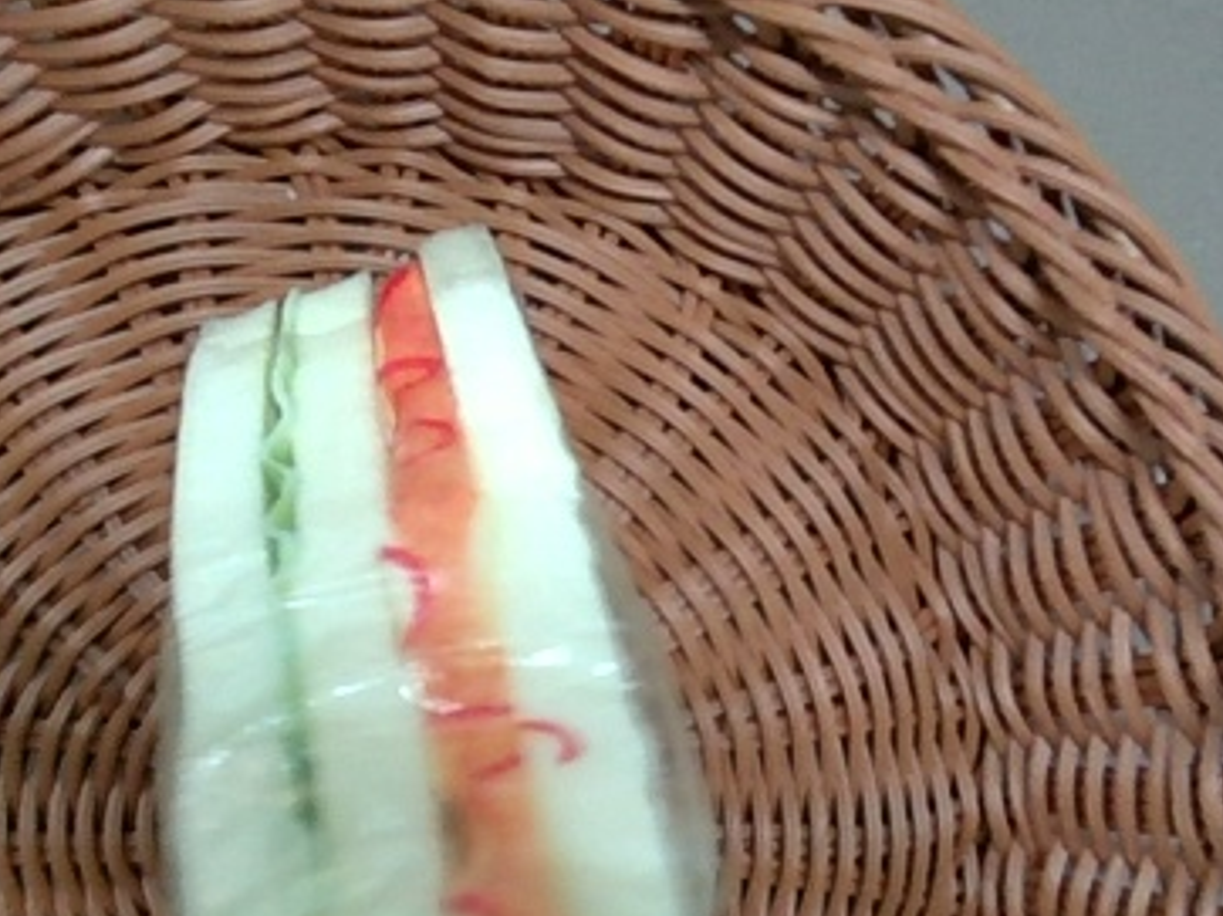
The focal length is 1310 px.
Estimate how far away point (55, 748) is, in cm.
21.3
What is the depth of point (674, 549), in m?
0.215
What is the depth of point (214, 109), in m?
0.202
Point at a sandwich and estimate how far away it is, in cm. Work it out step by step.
Position in the image: (417, 823)
Opposite edges: (168, 817), (701, 790)
Apparent span = √((701 − 168)² + (817 − 790)²) = 534 px
Physical span ≈ 5.6 cm
Distance from the camera = focal length × physical span ÷ apparent span = 1310 × 5.6 ÷ 534 = 13.7 cm
